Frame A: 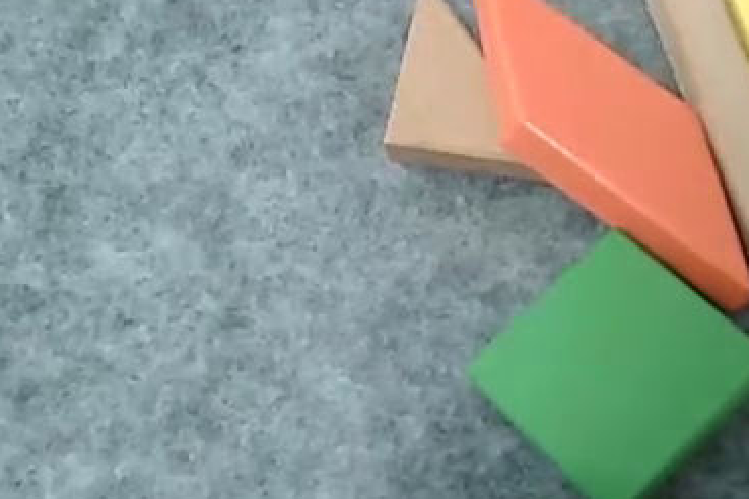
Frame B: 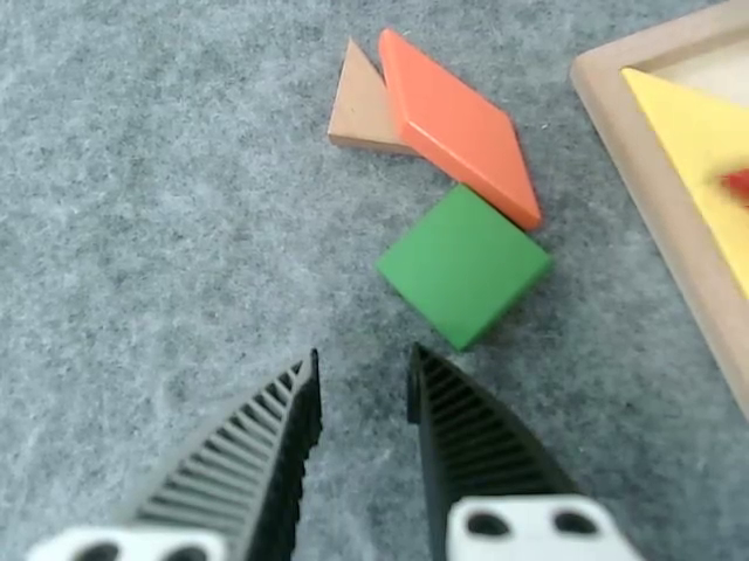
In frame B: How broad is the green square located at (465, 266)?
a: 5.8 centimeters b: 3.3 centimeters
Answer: b: 3.3 centimeters
